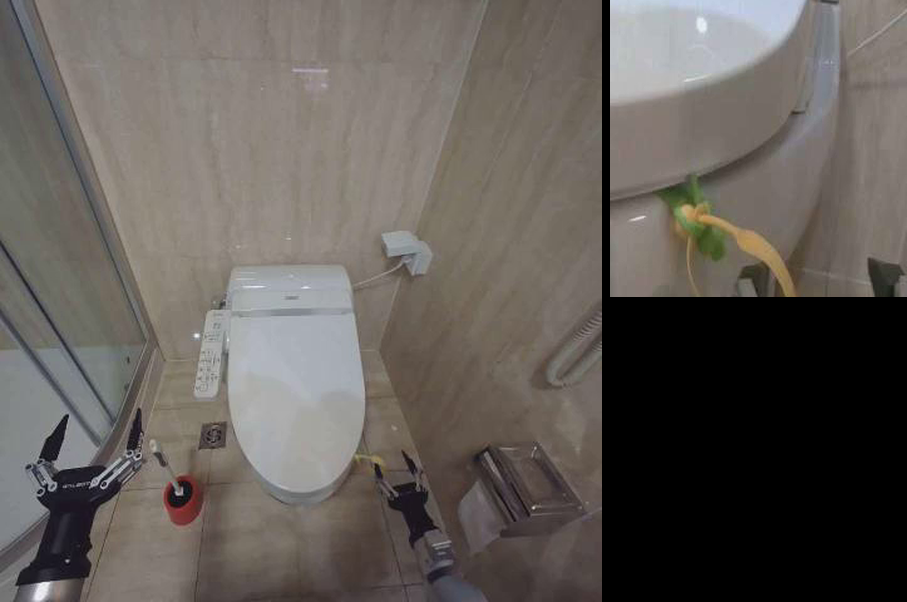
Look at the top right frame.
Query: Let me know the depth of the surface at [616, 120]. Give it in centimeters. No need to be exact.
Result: Somewhere near 18 cm.
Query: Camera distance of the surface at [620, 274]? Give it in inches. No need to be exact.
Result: Looks like 8 in.
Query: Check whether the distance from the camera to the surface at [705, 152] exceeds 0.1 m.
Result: yep
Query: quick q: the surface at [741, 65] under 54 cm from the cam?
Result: yep
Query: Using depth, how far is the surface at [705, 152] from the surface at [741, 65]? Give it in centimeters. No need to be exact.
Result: About 5 cm.
